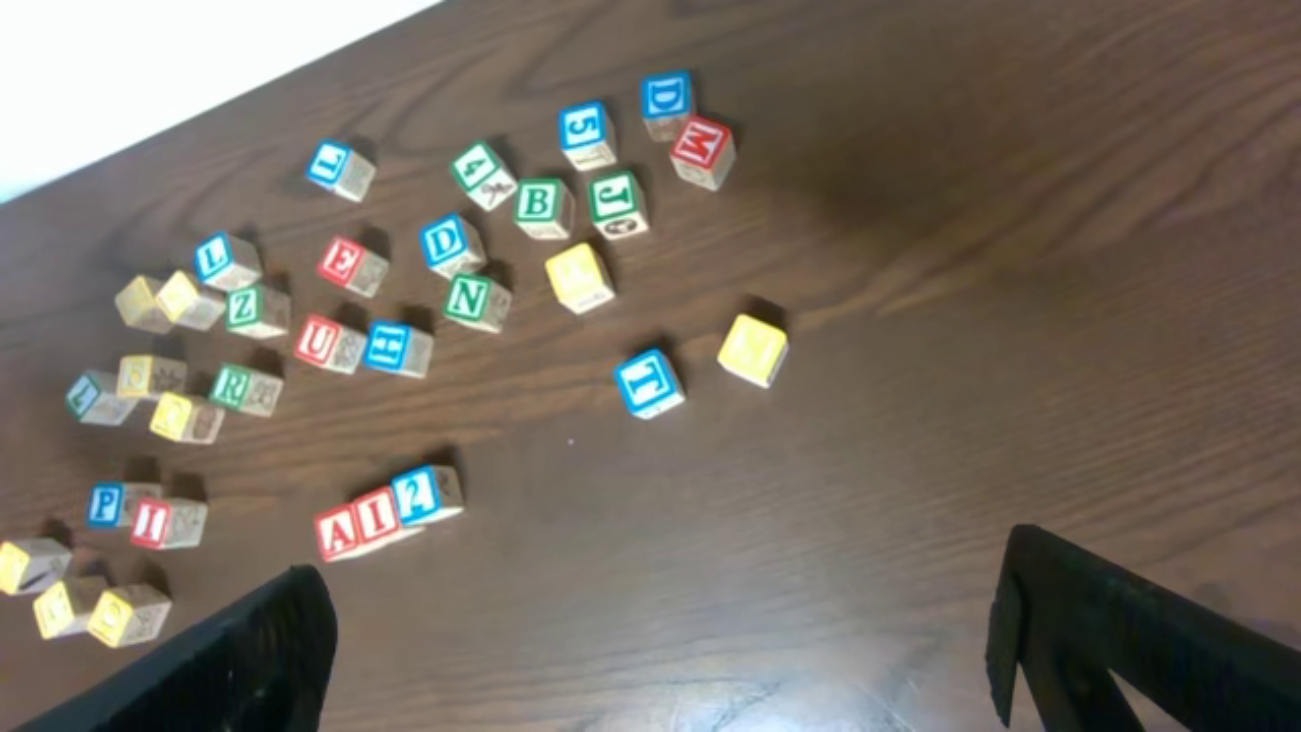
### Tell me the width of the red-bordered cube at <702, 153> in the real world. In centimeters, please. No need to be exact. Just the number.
4

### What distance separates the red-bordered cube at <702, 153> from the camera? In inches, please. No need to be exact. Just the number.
16

